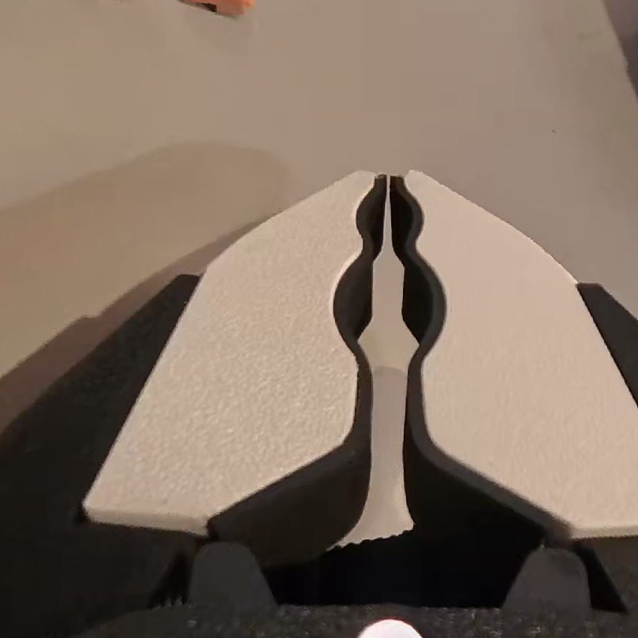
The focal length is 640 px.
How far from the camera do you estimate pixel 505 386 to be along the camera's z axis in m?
0.079

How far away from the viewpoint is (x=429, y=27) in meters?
0.202

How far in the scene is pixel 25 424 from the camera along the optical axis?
0.080m

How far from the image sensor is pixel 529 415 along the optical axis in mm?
75

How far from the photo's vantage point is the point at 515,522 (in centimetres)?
6.8

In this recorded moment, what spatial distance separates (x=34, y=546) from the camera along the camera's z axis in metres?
0.069

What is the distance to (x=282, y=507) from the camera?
0.235ft

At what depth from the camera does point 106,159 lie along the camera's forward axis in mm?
149

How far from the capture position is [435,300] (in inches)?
3.63
